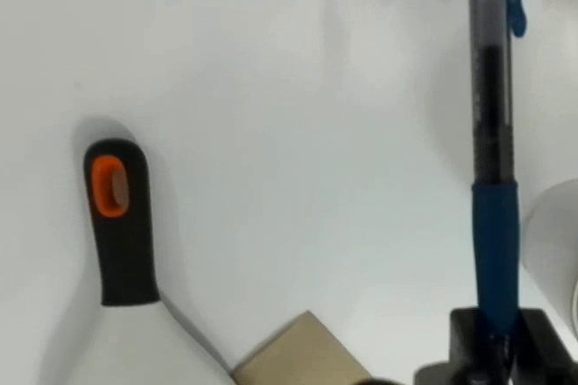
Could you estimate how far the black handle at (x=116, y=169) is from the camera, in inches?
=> 15.0 in.
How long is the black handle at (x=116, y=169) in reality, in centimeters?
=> 9.9 cm.
